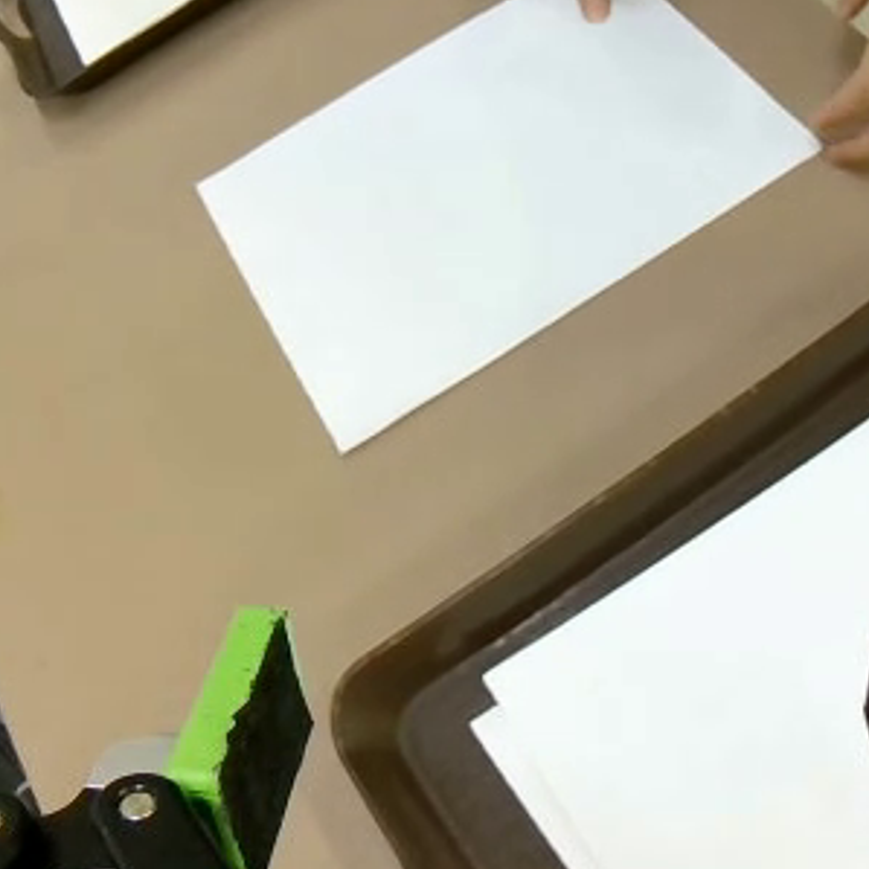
Roughly how long would you say the sheet @ x=422, y=222 is?

The longest measurement of the sheet @ x=422, y=222 is around 29.2 cm.

Say the depth of the sheet @ x=422, y=222.

Along the camera's viewing axis, the sheet @ x=422, y=222 is 55.8 cm out.

If you stretched a string from the sheet @ x=422, y=222 straight to the dark tray @ x=454, y=829, how long would it be?

In the real scene, the sheet @ x=422, y=222 and the dark tray @ x=454, y=829 are separated by 31.0 cm, point to point.

